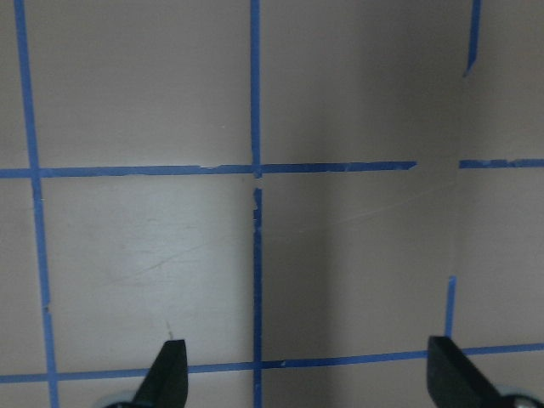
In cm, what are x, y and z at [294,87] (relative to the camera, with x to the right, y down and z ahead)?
(2.2, -13.0, 43.5)

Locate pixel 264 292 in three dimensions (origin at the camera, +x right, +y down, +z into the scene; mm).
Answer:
(-12, 104, 471)

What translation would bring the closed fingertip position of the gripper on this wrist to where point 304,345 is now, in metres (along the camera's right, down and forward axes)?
(0.025, 0.115, 0.326)

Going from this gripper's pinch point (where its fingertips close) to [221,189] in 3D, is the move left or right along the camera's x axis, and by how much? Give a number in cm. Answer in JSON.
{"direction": "left", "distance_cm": 7.3}

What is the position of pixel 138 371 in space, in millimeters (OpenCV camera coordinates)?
(-163, 199, 474)

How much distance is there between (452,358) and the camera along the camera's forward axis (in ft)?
0.417

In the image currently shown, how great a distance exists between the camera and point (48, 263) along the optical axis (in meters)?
0.444

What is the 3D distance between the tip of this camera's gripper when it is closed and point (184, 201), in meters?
0.313

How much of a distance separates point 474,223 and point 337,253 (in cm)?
17.1

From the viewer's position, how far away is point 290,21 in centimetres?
42.2

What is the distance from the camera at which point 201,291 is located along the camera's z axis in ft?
1.523

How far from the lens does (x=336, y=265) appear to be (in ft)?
1.550

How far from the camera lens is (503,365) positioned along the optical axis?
515 mm

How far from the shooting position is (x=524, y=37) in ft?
1.460

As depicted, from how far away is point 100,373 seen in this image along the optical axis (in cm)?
47.0

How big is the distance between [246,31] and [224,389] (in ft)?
1.376

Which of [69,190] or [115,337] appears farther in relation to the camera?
[115,337]

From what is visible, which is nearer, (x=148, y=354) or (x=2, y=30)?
(x=2, y=30)

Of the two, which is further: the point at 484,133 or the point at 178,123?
the point at 484,133

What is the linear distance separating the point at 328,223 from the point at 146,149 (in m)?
0.222

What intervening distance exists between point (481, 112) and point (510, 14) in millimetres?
111

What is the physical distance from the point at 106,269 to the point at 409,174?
36.6cm

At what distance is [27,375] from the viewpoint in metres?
0.463

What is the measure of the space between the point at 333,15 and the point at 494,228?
1.034 ft

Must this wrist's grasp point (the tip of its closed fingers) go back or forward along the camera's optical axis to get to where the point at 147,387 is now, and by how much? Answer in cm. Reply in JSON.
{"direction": "back", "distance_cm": 4.7}
